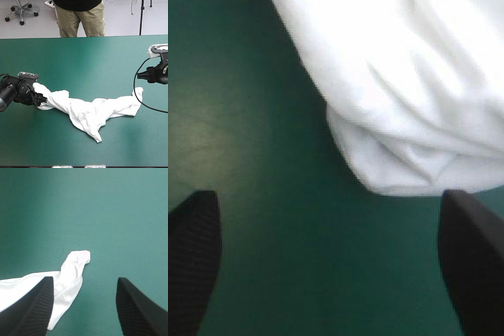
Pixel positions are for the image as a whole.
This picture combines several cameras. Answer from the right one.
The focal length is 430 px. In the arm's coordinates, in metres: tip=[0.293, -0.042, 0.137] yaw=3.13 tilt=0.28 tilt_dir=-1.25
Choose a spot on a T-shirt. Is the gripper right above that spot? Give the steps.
T-shirt: pixel (445, 94)
Where the gripper would land: (345, 168)
Offset right in the image ~ 0.034 m
Offset up in the image ~ 0.033 m
Image right, in the arm's axes = (cos(yaw), sin(yaw)) = (cos(3.13), sin(3.13)) = (-1.000, 0.012)
Image up, in the arm's axes = (-sin(yaw), cos(yaw)) = (-0.012, -1.000)
Move = offset right * image right + offset up * image up = 0.034 * (-1.000, 0.012) + 0.033 * (-0.012, -1.000) = (-0.034, -0.033) m
New position = tip + move = (0.293, -0.042) + (-0.034, -0.033) = (0.259, -0.075) m
Length of the move = sqrt((-0.034)**2 + (-0.033)**2) = 0.047 m
Lined up (within 0.02 m)? 0.047 >= 0.02, so no
